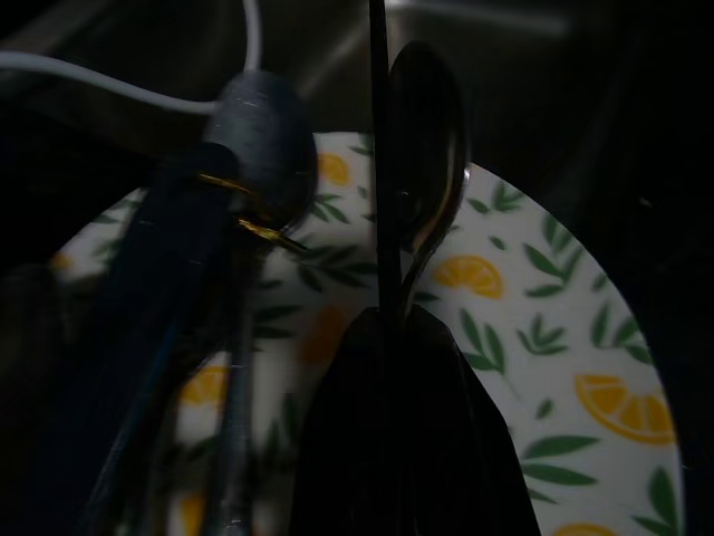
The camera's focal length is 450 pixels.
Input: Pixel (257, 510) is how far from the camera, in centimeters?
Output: 11.4
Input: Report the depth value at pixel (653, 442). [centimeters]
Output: 10.8
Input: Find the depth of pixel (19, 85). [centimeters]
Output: 27.8
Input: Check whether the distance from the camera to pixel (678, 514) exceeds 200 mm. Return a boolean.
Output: False
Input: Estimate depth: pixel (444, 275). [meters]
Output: 0.144
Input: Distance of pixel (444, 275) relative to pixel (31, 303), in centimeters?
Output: 12.5
